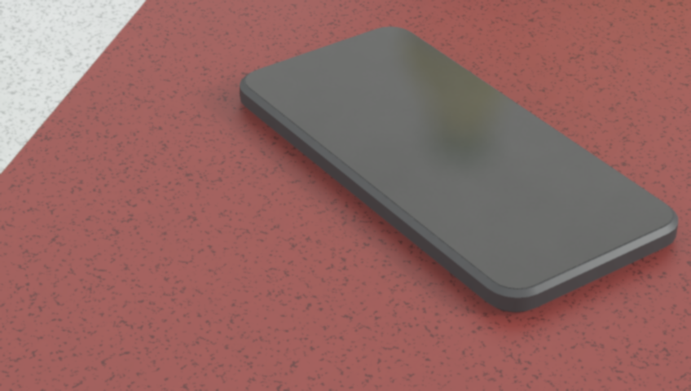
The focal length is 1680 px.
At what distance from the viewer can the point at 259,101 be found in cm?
54.9

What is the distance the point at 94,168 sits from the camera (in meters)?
0.529

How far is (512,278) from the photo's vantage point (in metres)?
0.472

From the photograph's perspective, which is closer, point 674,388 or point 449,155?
point 674,388

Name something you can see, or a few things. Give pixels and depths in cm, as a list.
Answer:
- phone [459,167]: 51.7 cm

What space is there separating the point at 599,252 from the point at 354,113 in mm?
101

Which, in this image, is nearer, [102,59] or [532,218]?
[532,218]

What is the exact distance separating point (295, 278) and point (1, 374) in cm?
8.8

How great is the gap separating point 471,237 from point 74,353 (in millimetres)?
118

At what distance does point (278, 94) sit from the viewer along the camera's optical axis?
0.551 m

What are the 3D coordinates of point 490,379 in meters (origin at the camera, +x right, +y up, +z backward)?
(0.039, -0.049, -0.449)

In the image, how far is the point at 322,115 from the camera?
1.775 ft

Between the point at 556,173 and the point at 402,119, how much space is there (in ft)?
0.181

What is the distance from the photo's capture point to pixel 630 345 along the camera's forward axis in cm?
46.2

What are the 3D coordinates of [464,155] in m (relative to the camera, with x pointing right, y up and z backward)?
(0.037, 0.013, -0.523)

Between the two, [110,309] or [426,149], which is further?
[426,149]

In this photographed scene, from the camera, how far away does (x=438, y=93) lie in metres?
0.553

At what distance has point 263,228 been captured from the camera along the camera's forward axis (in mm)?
504
